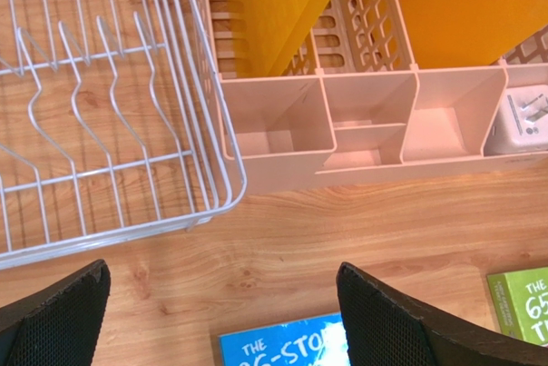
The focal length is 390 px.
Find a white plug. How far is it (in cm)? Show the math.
Location: (528, 131)
Edges: (521, 87), (527, 151)
Apparent size = √((527 - 521)² + (151 - 87)²) = 64 px
True size ≈ 5.9 cm
Depth = focal length × true size / apparent size = 390 × 5.9 / 64 = 36.0 cm
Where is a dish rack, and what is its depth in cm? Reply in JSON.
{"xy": [26, 141], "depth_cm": 35.4}
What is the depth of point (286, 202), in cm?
36.6
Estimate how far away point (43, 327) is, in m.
0.094
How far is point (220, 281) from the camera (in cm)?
34.2
